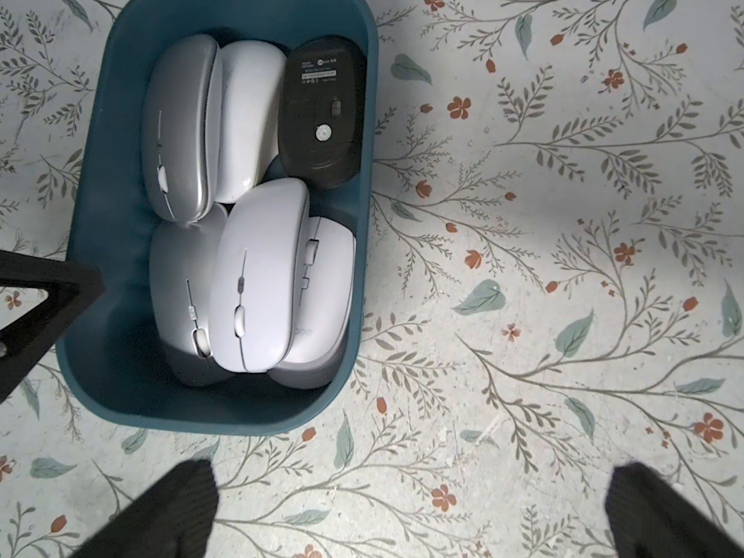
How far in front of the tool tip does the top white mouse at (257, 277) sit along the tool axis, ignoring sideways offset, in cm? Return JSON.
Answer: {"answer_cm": 14.0}
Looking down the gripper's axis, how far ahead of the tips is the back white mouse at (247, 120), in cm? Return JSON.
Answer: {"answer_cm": 21.7}
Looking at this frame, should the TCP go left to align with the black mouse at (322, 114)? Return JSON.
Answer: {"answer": true}
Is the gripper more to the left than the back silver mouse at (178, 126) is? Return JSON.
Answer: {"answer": false}
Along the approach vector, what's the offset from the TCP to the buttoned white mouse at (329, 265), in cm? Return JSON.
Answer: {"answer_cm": 16.0}
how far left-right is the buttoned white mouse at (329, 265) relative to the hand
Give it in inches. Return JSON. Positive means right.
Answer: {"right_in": -2.2}
